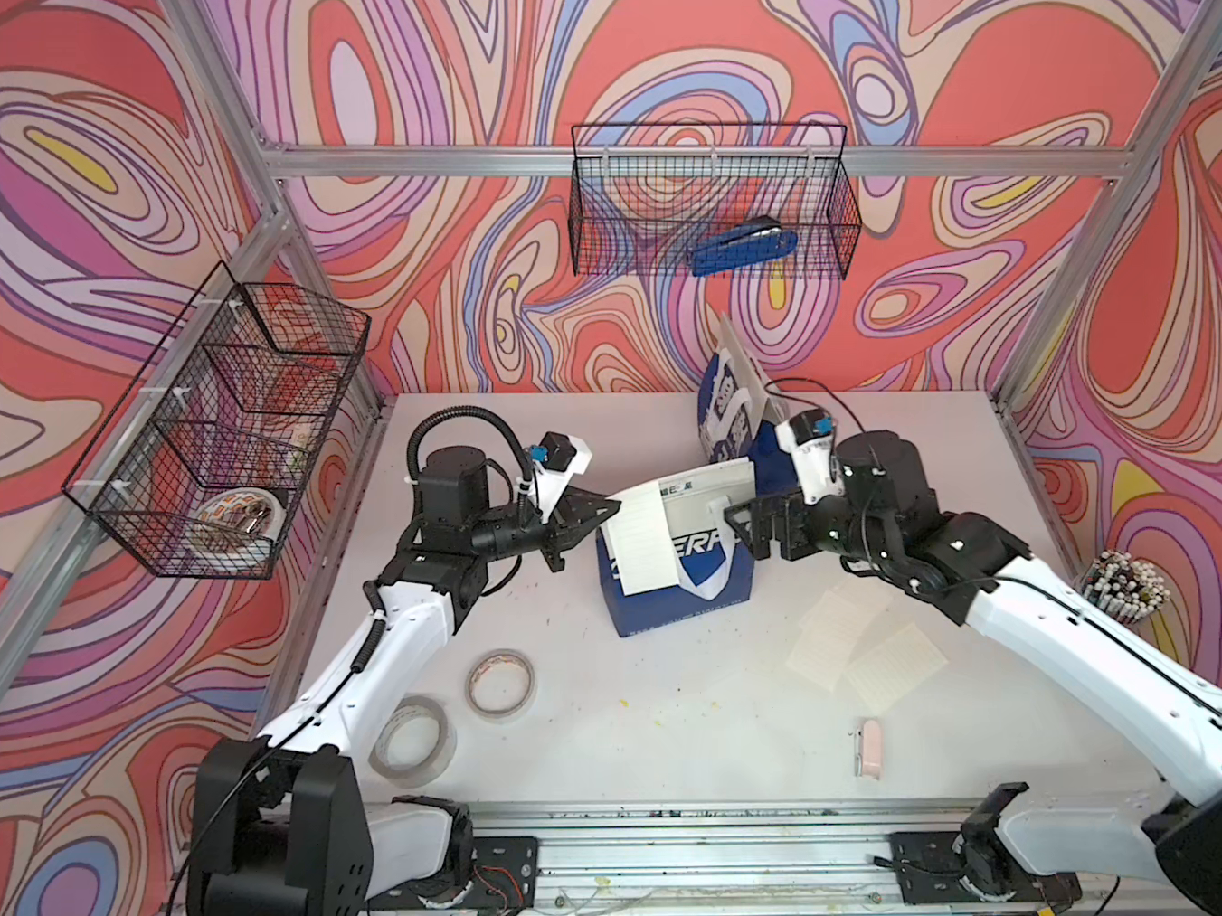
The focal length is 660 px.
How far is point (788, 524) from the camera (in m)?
0.658
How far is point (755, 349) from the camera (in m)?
1.193
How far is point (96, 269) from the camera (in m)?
0.653
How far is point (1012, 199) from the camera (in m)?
0.977
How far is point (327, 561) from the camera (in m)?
1.065
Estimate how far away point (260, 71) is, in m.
0.834
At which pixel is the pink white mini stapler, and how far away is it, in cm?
(871, 731), 82.0 cm
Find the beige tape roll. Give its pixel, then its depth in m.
(500, 684), 0.890 m
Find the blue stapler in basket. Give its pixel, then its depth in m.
(755, 241), 0.910 m
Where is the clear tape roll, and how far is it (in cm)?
(381, 759), 82.3 cm
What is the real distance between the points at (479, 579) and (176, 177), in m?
0.601
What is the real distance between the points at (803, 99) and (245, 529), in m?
0.860
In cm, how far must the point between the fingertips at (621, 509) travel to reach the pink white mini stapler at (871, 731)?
41.7
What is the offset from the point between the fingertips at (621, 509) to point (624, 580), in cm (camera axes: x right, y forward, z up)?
0.1, 4.1, -9.0
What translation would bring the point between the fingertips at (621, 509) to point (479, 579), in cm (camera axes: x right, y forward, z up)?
-13.1, -12.6, -5.9
